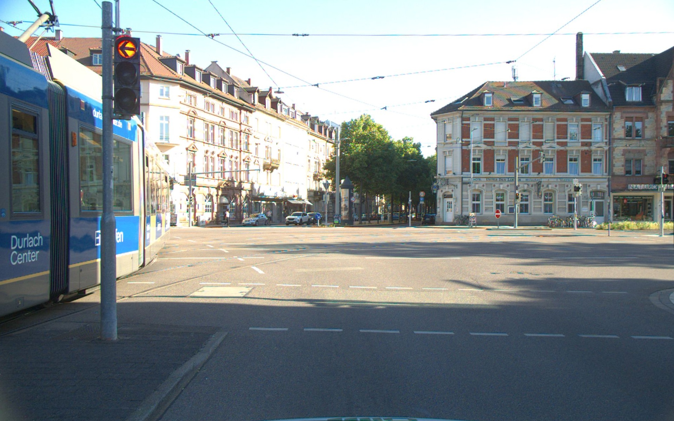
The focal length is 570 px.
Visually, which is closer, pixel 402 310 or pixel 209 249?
pixel 402 310

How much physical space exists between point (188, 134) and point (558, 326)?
57.5 metres

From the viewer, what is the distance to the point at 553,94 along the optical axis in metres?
60.3

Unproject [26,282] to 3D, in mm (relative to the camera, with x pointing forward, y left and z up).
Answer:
(6359, 3548, -811)

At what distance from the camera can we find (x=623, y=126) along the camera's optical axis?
58.3 metres

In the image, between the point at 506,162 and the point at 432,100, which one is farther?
the point at 506,162

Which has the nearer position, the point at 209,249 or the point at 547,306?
the point at 547,306

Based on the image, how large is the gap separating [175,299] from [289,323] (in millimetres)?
2357

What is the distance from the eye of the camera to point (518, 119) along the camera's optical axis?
5806cm

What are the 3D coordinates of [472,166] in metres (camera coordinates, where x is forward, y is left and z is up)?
(63.89, -14.63, 4.33)

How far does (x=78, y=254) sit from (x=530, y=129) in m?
56.0

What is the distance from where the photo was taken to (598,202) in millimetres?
58435

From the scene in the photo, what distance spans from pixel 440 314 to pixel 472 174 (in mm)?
51223

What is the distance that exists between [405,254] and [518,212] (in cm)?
4277

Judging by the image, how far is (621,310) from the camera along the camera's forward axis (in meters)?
8.81

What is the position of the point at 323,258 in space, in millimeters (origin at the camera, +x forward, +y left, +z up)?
(16254, 542, -1408)

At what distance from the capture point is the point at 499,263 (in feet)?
51.1

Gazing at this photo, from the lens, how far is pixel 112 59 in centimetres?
613

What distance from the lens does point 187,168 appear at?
60521 millimetres

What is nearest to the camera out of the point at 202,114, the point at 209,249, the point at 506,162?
the point at 209,249

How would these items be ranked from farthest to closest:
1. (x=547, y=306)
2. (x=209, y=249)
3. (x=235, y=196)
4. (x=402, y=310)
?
1. (x=235, y=196)
2. (x=209, y=249)
3. (x=547, y=306)
4. (x=402, y=310)

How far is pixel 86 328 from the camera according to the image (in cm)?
678

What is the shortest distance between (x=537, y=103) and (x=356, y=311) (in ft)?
184
